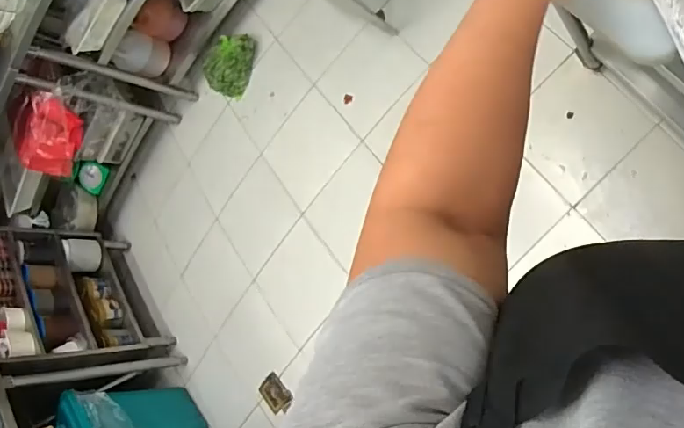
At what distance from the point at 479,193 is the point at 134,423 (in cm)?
146.9

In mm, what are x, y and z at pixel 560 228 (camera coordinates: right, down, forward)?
(531, 31, 1252)

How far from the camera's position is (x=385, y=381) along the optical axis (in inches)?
8.20

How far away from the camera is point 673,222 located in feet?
3.544

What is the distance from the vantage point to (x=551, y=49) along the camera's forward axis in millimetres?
1254

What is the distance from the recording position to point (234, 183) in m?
1.935

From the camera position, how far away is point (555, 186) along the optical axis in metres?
1.263

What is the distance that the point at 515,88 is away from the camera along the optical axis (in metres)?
0.348

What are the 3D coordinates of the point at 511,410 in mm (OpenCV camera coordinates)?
(58, 71, 179)

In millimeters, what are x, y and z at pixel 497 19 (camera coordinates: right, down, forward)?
(98, -134, 345)

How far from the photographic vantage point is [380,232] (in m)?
0.338

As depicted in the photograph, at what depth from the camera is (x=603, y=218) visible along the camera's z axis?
118.9cm

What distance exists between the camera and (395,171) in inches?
13.78
